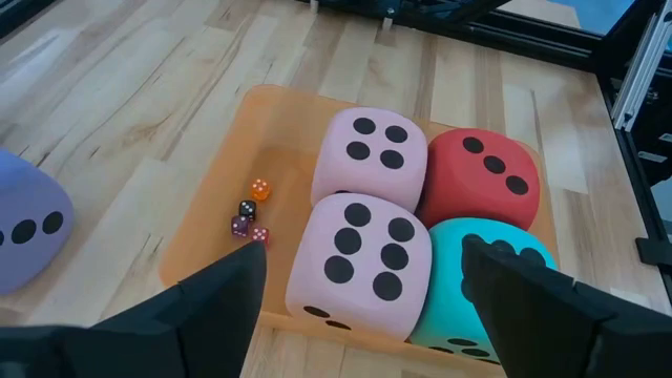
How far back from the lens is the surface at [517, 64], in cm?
47.3 cm
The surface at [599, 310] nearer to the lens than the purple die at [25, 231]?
yep
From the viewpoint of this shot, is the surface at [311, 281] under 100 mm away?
nope
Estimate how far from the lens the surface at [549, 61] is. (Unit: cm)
48.4 cm
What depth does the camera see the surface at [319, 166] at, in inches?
9.8 in
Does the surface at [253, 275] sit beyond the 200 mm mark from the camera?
nope
